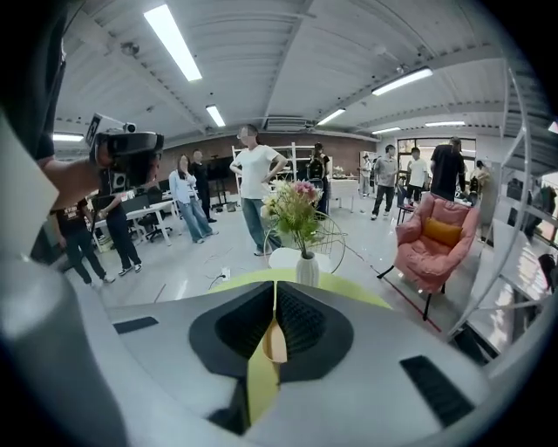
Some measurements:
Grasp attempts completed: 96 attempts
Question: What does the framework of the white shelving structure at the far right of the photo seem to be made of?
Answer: It seems to be made of painted metal.

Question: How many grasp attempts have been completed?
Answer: A total of 96 grasp attempts have been completed.

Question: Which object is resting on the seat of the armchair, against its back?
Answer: An orange-yellow cushion

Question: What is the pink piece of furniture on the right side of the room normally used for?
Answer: It is normally used for sitting.

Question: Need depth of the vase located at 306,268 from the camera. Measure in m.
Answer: 0.31

